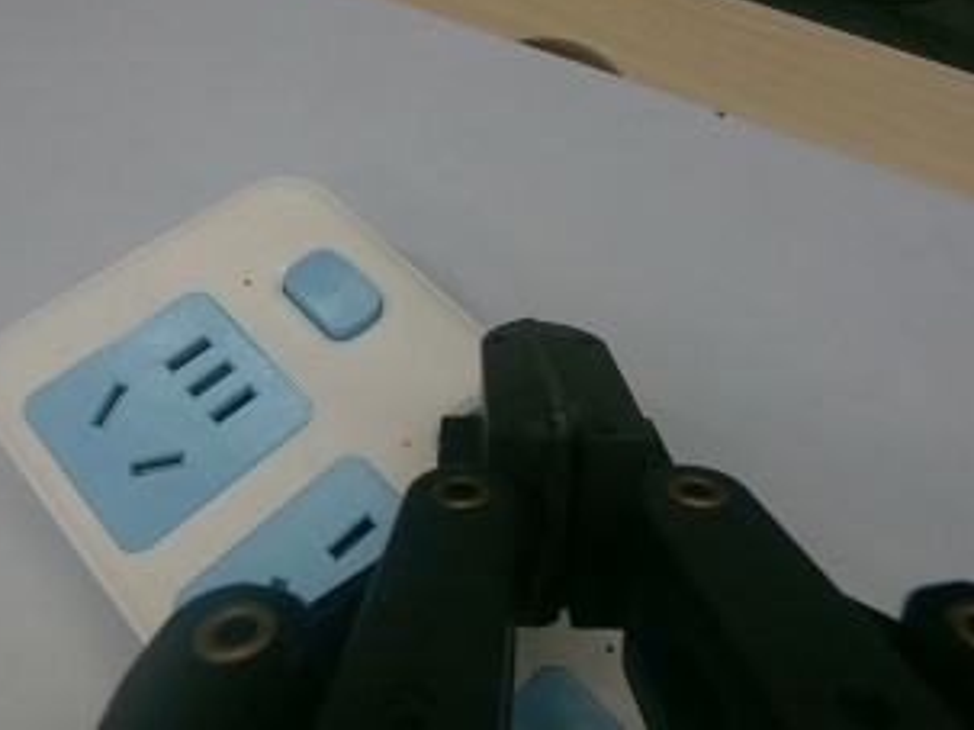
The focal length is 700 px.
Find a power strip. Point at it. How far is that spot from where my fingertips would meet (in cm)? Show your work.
Where the fingertips would meet: at (529, 397), depth ≈ 11.2 cm
Power strip: at (216, 397), depth ≈ 11.2 cm
Ahead = object depth − fingertip depth = 11.2 − 11.2 = 0.0 cm
Right of the fingertips ≈ -5.0 cm
Down from the fingertips ≈ 0.0 cm
Total distance = √(ahead² + right² + down²) = √(0.0² + (-5.0)² + 0.0²) = 5.0 cm
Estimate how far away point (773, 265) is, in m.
0.174
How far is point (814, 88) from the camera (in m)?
0.238
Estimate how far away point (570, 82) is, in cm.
20.5
